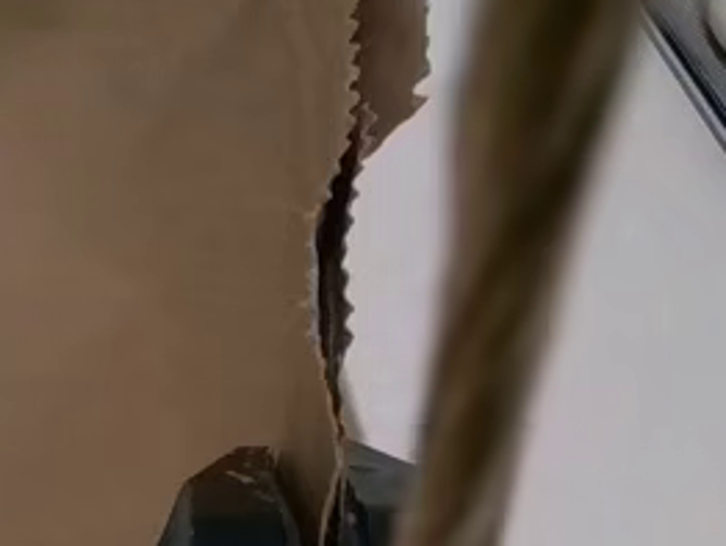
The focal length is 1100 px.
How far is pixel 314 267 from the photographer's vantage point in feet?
0.304

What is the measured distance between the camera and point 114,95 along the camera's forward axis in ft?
0.420

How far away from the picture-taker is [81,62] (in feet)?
0.443

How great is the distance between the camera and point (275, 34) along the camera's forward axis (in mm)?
101

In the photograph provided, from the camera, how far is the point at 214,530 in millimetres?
73
